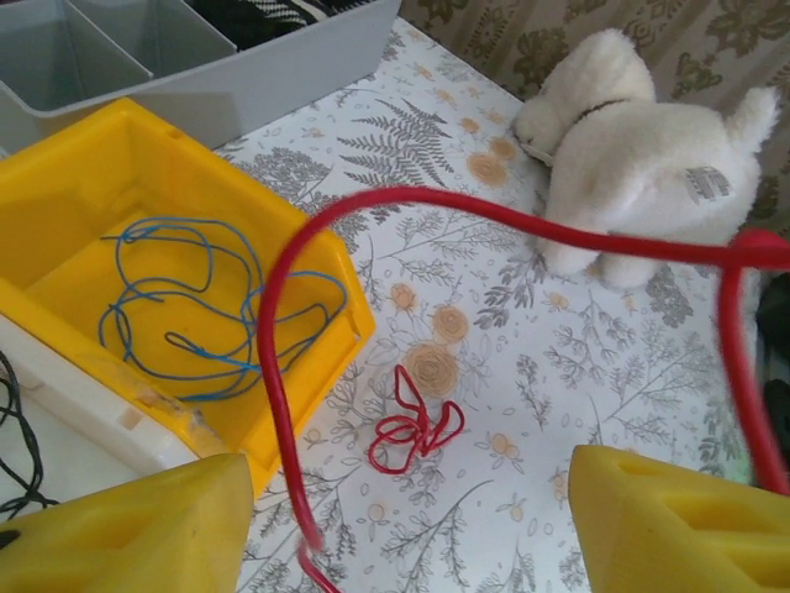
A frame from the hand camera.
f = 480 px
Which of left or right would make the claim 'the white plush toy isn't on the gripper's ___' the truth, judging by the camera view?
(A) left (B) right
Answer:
(A) left
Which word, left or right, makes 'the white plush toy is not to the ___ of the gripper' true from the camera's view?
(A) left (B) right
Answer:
(A) left
